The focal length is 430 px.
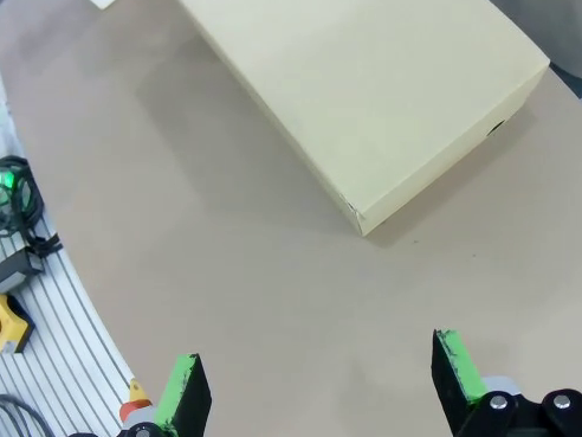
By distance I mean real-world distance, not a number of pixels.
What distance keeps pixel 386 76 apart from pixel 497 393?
0.936ft

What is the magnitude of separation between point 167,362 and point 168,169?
0.22 meters

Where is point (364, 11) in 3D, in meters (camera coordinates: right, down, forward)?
(0.063, -0.180, 0.343)

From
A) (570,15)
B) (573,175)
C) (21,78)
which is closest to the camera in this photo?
(573,175)

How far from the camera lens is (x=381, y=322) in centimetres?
41.4

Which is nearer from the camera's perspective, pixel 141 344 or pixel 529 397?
pixel 529 397

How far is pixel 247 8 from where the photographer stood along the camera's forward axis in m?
0.37

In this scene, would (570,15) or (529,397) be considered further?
(570,15)

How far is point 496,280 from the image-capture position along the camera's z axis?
39.5 centimetres

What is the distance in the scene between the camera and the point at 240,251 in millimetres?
457

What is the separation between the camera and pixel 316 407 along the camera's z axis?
16.28 inches

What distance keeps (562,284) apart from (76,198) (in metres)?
0.58

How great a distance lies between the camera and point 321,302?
43.0 centimetres

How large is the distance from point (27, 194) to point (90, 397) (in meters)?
0.38

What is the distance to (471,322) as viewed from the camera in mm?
394

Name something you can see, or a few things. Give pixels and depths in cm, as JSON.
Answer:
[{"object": "box", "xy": [349, 56], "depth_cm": 33.8}]

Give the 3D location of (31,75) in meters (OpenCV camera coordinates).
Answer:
(-0.423, -0.225, 0.583)

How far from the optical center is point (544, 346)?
1.223 ft
